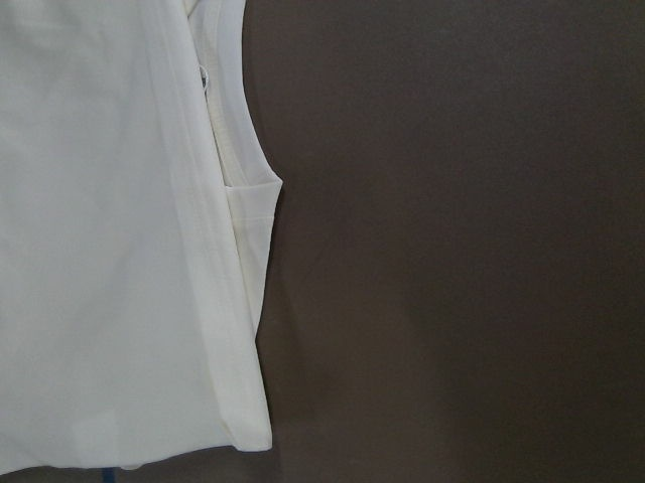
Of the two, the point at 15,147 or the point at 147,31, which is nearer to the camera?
the point at 147,31

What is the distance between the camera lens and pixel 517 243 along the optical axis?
24.0 cm

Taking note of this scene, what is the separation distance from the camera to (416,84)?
269 mm

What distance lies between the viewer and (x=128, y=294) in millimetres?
310

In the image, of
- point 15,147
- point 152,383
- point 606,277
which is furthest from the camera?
point 15,147

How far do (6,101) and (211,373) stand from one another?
0.280m

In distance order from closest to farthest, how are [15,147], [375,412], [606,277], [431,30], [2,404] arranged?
[606,277] → [375,412] → [431,30] → [2,404] → [15,147]

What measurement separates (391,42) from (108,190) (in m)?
0.215

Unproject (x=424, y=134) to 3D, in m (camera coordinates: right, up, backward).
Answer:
(0.057, 0.060, -0.264)

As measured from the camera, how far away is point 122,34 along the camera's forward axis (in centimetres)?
34.1

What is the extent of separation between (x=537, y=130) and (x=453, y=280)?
0.297 feet

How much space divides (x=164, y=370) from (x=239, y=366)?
0.053m

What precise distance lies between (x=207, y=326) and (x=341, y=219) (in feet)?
0.349

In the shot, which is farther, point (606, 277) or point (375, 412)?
point (375, 412)

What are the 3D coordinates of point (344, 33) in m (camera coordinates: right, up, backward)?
(0.013, 0.128, -0.289)

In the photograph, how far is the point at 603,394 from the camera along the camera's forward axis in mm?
218

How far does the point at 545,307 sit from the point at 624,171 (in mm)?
77

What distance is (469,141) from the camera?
255 millimetres

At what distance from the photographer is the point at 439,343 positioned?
24.4 centimetres

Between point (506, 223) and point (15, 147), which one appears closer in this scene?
point (506, 223)

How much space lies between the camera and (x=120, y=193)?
0.324 metres

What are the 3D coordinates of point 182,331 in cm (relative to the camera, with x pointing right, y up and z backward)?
(-8.9, -5.8, -29.3)

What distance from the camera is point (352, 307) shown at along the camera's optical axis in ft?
0.859
